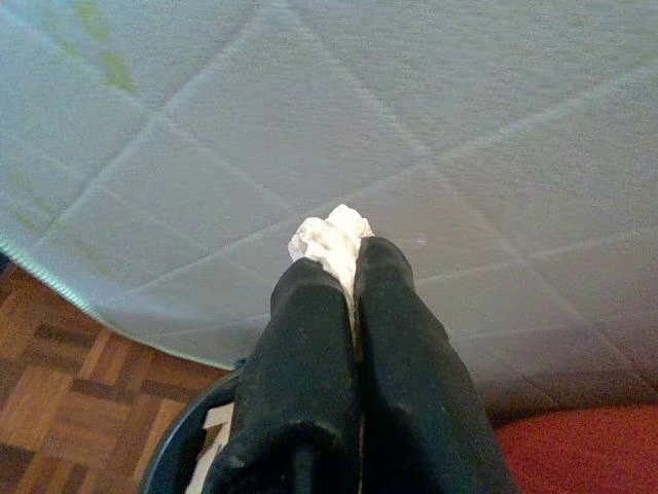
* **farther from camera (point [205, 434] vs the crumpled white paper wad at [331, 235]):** Point [205, 434].
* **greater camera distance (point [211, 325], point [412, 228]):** Point [211, 325].
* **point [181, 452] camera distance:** 45.9 centimetres.
